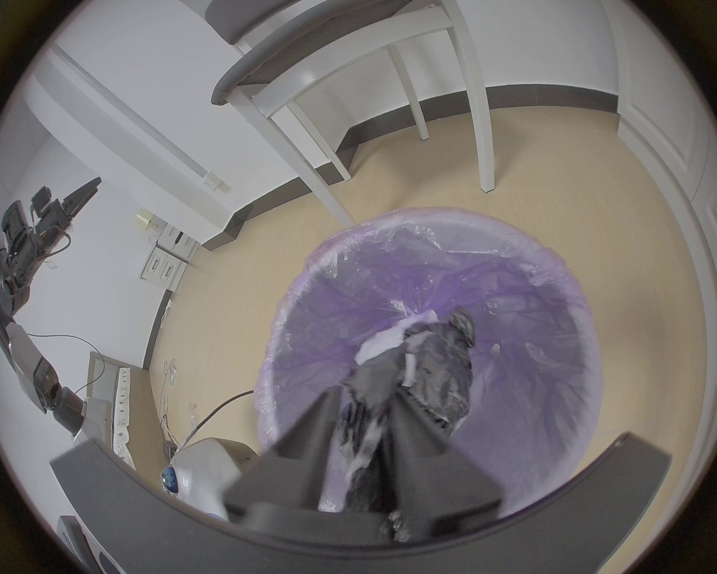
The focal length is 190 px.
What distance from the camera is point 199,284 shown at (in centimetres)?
115.6

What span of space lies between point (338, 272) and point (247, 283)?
71.8 centimetres

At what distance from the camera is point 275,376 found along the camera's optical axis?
0.15m

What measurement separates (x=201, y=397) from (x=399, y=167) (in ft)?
3.90

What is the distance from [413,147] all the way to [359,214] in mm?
338

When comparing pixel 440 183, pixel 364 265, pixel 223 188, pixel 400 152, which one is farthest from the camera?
pixel 223 188

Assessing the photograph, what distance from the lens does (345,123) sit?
69.5 centimetres

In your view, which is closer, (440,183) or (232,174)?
(440,183)

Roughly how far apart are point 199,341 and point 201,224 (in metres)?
0.71

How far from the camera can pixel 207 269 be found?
1.17m

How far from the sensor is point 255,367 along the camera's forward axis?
0.52 meters

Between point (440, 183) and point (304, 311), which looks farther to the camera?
point (440, 183)

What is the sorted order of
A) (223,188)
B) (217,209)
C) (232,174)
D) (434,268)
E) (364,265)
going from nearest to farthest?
(434,268), (364,265), (232,174), (223,188), (217,209)

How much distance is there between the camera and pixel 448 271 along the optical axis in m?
0.14

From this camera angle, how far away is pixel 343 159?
677 mm

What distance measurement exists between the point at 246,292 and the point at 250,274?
84mm

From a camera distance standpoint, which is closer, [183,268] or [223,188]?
[223,188]

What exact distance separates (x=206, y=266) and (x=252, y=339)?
1080mm

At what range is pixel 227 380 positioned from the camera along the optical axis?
1.850ft

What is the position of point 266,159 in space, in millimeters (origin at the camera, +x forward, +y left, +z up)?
(648, 368, 515)

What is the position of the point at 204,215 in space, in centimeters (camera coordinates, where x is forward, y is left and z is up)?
(89.3, 89.0, 41.5)

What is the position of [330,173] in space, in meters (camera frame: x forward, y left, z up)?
(0.669, 0.105, 0.433)

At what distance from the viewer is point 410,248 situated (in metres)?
0.15
